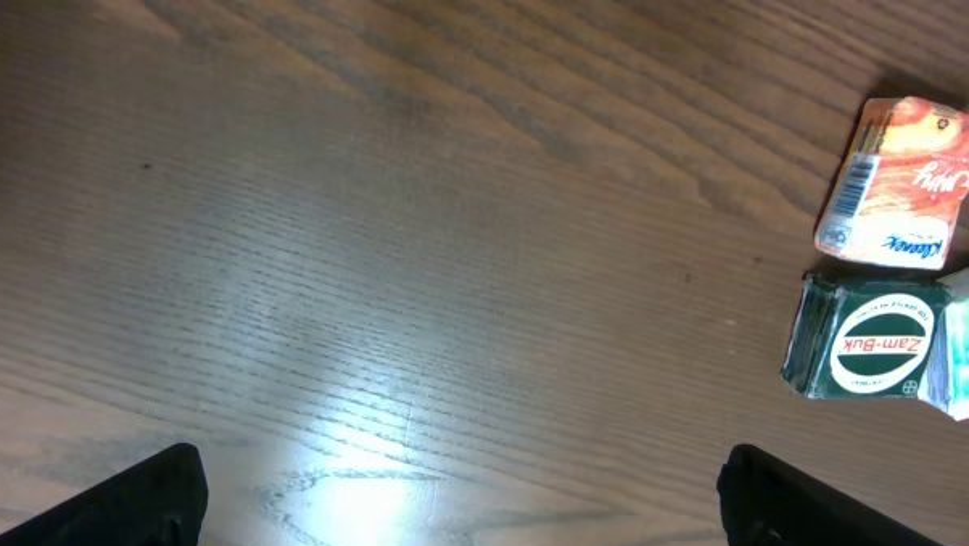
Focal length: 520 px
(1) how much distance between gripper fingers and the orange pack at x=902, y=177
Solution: 10.2 inches.
